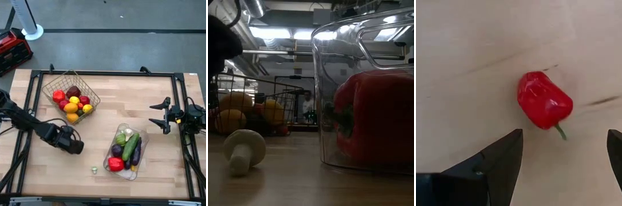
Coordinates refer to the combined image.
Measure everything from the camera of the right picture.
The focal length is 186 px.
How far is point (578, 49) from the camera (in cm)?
12.9
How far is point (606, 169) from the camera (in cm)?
16.9
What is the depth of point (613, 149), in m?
0.095
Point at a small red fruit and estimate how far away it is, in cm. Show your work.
Position in the image: (544, 100)
Edge pixels: (531, 121), (560, 90)
Apparent size = √((560 - 531)² + (121 - 90)²) = 42 px
True size ≈ 2.6 cm
Depth = focal length × true size / apparent size = 186 × 2.6 / 42 = 11.5 cm
